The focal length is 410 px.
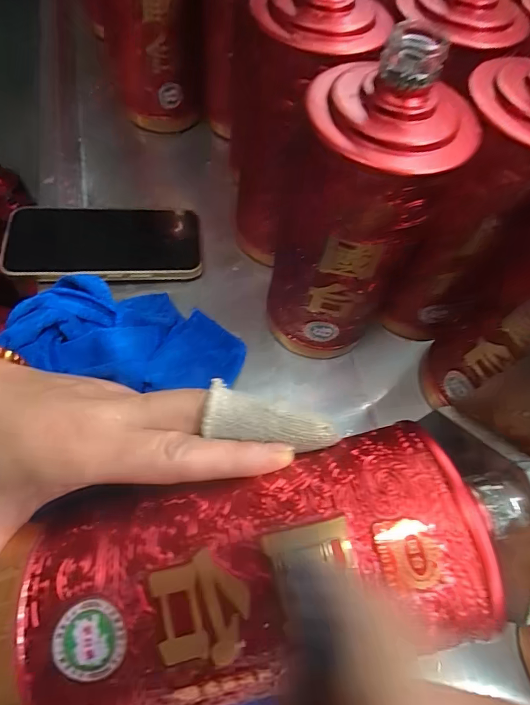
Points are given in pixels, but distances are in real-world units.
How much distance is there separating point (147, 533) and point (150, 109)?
42.5 centimetres

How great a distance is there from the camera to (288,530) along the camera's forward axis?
0.452ft

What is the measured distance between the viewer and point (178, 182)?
0.444 meters

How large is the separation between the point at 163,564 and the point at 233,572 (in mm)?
24

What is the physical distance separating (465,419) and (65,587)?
0.189m

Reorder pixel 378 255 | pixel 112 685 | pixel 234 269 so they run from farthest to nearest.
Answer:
pixel 234 269, pixel 378 255, pixel 112 685

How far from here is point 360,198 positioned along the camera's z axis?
0.627 feet

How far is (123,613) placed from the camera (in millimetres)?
131

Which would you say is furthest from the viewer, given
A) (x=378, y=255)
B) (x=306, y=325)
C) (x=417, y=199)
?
(x=306, y=325)

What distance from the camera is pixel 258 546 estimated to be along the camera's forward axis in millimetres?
136

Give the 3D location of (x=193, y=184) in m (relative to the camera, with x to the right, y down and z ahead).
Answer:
(-0.078, -0.183, 0.444)

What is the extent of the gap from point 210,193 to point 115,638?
0.398 m

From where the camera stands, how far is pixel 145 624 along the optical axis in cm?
13.0

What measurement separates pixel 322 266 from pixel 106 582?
18.5 cm

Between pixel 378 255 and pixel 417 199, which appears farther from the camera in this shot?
pixel 378 255

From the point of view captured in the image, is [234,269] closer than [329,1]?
No

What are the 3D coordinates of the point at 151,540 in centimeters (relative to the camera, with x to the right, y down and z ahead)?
(-4.0, 6.7, 14.4)

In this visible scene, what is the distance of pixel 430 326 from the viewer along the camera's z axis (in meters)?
0.327

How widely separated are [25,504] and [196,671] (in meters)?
0.087

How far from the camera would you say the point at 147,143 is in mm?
452

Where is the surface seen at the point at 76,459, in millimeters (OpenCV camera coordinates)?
(-70, 40, 150)

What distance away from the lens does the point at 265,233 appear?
0.336m

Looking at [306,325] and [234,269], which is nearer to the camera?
[306,325]
